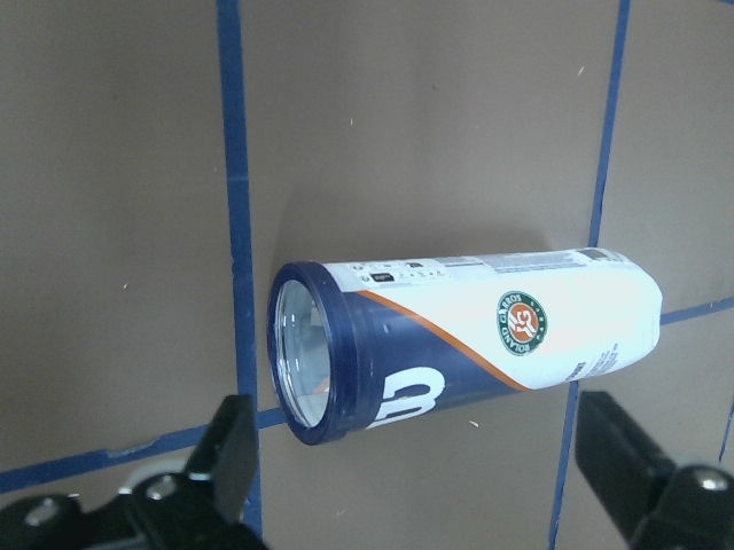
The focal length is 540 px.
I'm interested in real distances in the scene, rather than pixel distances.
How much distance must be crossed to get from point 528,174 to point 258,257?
0.169 m

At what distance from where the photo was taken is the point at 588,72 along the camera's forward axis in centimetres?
32.4

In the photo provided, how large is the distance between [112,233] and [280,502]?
0.168m

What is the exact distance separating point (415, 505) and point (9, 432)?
0.229m

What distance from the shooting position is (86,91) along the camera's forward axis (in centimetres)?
20.3

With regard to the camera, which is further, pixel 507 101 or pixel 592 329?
pixel 507 101

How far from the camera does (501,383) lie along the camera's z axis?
247mm

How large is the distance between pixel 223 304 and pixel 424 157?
127 mm

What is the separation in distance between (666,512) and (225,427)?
0.296 feet

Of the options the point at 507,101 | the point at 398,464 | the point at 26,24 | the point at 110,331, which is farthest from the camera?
the point at 398,464

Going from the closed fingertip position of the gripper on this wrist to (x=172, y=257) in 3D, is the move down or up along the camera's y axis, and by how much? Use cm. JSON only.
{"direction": "up", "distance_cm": 4.6}

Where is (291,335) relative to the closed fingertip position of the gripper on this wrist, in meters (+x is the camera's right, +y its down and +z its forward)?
(-0.051, -0.010, 0.093)

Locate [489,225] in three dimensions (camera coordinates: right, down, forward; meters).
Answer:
(0.066, -0.028, 0.315)

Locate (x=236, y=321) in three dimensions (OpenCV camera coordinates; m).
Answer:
(-0.066, 0.023, 0.254)

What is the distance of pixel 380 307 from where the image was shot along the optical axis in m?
0.216

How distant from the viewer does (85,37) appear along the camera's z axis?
199mm

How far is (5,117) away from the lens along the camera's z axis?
7.61 inches

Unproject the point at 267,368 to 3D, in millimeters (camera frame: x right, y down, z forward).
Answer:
(-54, 47, 268)

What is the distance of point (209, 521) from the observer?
3.33 inches

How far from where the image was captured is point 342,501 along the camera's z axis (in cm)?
31.2

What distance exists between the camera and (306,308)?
0.248 metres

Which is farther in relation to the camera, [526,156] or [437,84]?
[526,156]

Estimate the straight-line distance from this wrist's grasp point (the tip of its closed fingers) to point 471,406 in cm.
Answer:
19.7

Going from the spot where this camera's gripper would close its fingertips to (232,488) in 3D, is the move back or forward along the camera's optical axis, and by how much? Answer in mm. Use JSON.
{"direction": "back", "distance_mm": 37}

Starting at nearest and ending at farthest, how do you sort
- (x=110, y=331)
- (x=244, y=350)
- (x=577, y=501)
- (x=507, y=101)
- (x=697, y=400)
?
(x=110, y=331), (x=244, y=350), (x=507, y=101), (x=577, y=501), (x=697, y=400)

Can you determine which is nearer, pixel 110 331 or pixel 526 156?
pixel 110 331

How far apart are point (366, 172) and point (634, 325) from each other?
0.164m
